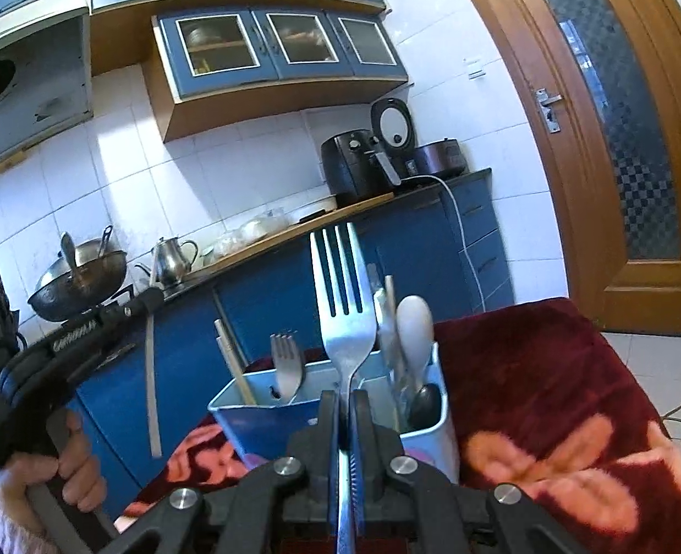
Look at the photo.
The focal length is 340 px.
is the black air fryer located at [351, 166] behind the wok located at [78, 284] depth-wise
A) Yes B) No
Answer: A) Yes
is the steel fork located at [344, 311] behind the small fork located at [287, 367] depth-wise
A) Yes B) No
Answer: B) No
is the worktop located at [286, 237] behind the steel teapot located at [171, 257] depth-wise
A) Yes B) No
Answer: B) No
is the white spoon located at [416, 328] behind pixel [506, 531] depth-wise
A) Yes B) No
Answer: A) Yes
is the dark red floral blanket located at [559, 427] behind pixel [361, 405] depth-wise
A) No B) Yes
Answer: B) Yes
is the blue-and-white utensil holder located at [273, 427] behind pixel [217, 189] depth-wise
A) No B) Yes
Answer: A) No
